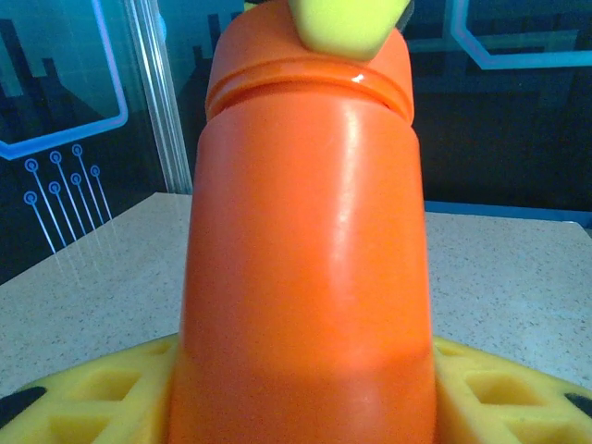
Input: Could you tell me how far apart the point at (541, 112) and the point at (169, 229) really are?
Output: Roughly 57.0cm
Input: Determine the distance from the point at (27, 344) to the point at (466, 218).
Output: Roughly 55.6cm
Input: Distance of the point at (380, 406) from camera < 4cm? True or false?
Output: False
Input: Which has the lower depth value, the point at (322, 117) or the point at (466, 218)?
Output: The point at (322, 117)
Input: Is the point at (541, 112) at less than 110cm from the camera? True or false?
Output: True
